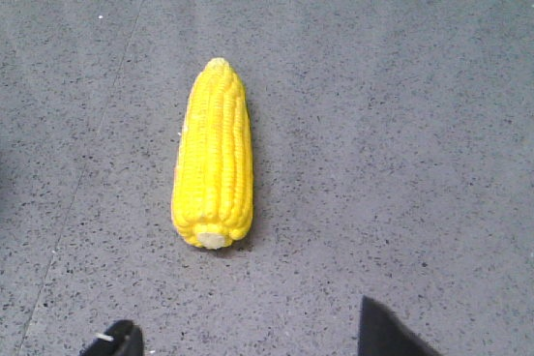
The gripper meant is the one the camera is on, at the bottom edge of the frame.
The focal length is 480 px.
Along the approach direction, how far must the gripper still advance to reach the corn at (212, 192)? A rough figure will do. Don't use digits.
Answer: Seventeen centimetres
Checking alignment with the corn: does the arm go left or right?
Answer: Left
